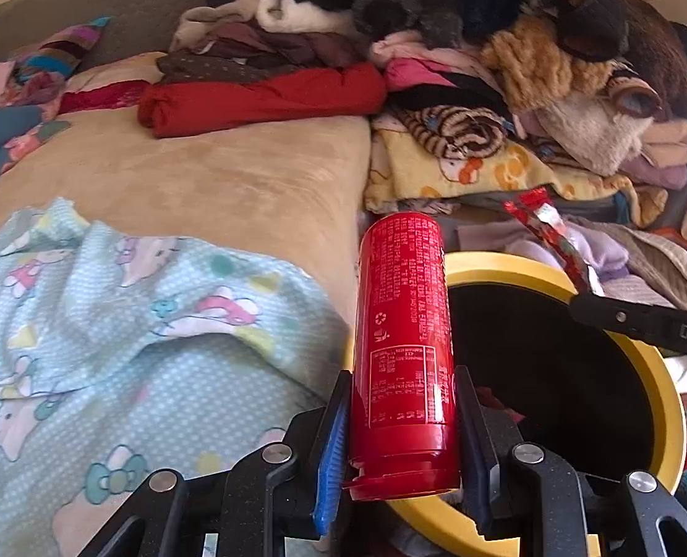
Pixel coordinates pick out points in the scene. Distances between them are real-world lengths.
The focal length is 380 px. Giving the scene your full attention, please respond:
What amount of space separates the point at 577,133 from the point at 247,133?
2.199 feet

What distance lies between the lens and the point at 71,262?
316 millimetres

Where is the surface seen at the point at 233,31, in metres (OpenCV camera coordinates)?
(-0.267, -0.552, 0.702)

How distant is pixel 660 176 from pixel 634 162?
0.096 metres

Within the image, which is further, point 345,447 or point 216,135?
point 216,135

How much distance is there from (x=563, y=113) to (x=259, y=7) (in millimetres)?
734

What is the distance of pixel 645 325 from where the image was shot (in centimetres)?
13.8

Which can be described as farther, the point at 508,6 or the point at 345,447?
the point at 508,6

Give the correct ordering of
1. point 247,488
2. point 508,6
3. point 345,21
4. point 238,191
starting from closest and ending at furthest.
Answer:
point 247,488 → point 238,191 → point 508,6 → point 345,21

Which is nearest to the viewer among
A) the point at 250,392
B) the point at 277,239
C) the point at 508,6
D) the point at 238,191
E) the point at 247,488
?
the point at 247,488

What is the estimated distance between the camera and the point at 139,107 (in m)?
0.713

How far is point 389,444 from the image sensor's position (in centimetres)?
8.7

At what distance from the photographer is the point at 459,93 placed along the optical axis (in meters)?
0.729

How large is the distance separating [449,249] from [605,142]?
427 mm

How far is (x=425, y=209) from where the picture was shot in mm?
853

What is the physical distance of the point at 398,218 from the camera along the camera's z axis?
0.427 feet

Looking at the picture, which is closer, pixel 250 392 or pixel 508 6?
pixel 250 392

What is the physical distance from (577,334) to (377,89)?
683 mm

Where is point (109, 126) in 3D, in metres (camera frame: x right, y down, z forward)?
(-0.594, -0.375, 0.760)

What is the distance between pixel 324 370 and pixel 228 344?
7.5 centimetres

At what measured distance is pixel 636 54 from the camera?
568mm

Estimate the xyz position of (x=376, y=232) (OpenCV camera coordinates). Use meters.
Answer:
(0.011, -0.016, 0.130)

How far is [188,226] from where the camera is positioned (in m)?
0.410
